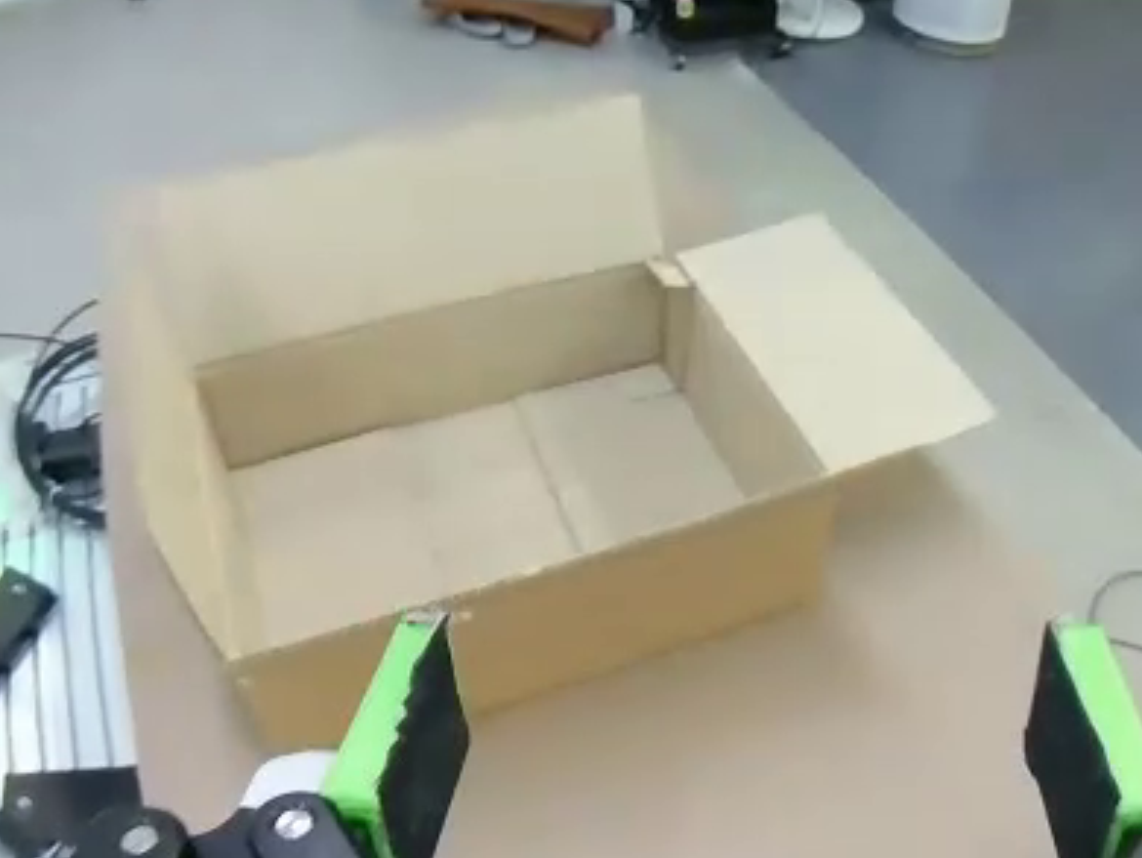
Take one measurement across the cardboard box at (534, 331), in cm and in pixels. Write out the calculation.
Physical span ~ 36.8 cm
Edge pixels: (486, 121), (611, 666)
Apparent span = sqrt((611 - 486)**2 + (666 - 121)**2) = 559 px
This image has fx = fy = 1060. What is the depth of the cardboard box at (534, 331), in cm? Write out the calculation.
Distance = focal length * physical span / apparent span = 1060 * 36.8 / 559 = 69.8 cm
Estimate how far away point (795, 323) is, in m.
0.720
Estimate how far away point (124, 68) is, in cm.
306.9
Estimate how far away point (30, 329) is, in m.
2.095
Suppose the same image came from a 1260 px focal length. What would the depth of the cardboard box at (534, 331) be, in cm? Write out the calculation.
Distance = focal length * physical span / apparent span = 1260 * 36.8 / 559 = 82.9 cm
